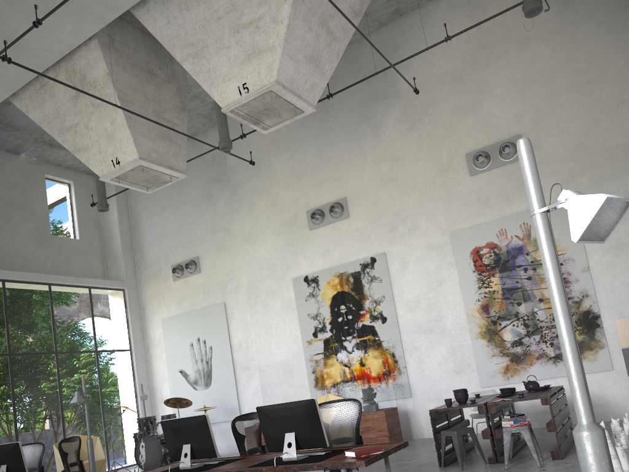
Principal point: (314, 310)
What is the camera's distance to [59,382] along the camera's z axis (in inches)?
517

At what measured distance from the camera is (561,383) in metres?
9.42

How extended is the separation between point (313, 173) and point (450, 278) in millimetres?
4017

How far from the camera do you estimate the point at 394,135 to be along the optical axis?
11213mm

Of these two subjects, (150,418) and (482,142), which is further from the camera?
(150,418)

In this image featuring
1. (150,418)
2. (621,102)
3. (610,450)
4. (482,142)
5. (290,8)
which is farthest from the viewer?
(150,418)

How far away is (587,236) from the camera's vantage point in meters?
13.7

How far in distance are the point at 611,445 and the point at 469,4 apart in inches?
388

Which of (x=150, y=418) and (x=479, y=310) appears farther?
(x=150, y=418)

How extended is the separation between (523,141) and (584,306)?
8.30m

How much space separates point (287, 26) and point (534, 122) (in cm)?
485

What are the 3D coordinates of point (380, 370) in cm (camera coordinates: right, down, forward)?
(137, 123, 1119)

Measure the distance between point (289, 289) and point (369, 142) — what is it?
12.1 feet

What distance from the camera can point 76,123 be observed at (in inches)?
395

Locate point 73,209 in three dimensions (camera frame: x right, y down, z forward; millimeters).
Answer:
(-6924, -2905, 15495)

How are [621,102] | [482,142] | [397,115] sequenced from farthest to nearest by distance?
[397,115]
[482,142]
[621,102]

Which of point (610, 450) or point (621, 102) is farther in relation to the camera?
point (621, 102)

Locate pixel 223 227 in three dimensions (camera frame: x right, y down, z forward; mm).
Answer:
(-2391, -2184, 14142)

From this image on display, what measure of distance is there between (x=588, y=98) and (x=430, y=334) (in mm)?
5003

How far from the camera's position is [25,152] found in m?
14.2

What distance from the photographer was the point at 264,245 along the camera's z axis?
12867 millimetres

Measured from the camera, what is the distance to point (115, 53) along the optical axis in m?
9.63

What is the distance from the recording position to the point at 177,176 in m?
10.5
